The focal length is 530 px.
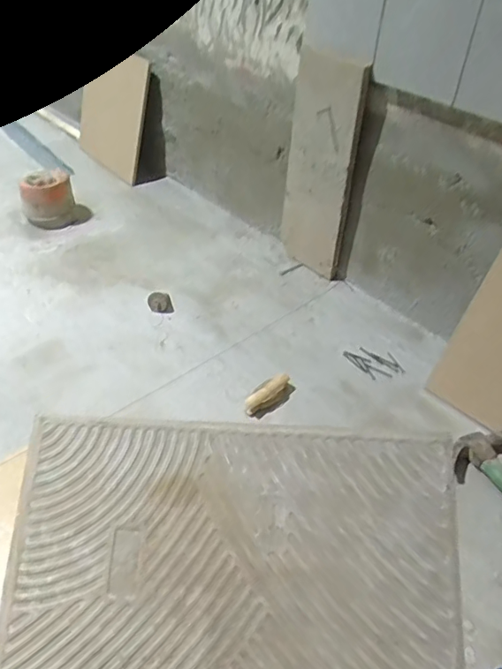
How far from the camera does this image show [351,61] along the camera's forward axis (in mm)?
846

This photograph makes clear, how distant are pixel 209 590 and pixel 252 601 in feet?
0.095

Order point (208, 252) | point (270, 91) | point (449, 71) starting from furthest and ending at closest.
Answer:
point (208, 252) → point (270, 91) → point (449, 71)

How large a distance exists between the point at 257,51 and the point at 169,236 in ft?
1.366

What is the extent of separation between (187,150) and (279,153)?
319 millimetres

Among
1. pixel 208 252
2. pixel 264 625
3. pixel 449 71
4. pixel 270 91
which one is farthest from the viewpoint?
pixel 208 252

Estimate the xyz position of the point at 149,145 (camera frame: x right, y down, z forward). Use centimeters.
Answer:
(-25.7, -48.1, 134.9)

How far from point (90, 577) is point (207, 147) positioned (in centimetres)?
106.8

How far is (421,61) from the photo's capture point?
2.631ft

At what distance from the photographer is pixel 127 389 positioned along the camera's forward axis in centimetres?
85.6

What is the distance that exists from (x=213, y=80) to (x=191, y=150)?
0.621 ft

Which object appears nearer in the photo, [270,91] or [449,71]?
[449,71]

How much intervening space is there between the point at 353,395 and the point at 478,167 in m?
0.394

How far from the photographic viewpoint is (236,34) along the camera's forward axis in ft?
3.363

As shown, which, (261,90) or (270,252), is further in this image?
(270,252)

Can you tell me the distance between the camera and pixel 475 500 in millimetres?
730

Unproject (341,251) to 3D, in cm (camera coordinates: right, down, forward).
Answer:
(18.0, -16.6, 105.5)

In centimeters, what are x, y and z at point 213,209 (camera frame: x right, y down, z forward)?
(-9.0, -30.0, 127.5)

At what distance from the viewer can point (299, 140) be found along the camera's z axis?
984mm

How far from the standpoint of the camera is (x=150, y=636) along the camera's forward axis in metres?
0.341

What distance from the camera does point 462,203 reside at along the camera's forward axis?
84.0cm

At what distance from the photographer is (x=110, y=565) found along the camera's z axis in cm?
35.7

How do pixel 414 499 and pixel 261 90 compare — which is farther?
pixel 261 90
